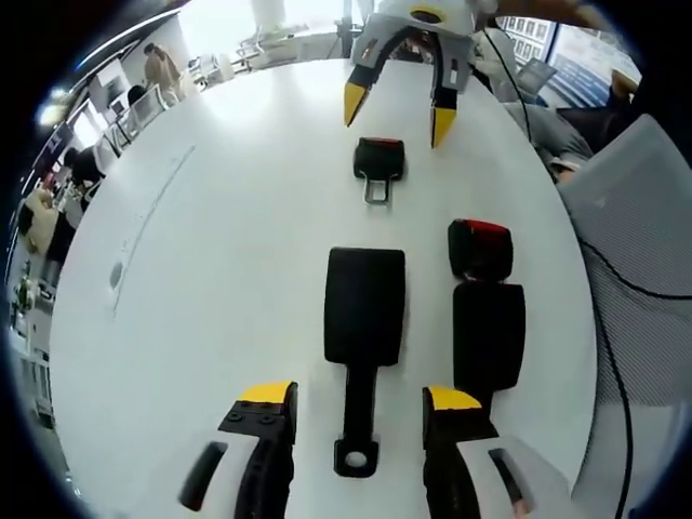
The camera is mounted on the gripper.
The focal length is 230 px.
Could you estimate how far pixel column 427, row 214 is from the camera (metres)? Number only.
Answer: 0.192
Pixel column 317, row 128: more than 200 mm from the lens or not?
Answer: yes
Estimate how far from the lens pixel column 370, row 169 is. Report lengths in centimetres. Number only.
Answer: 19.1
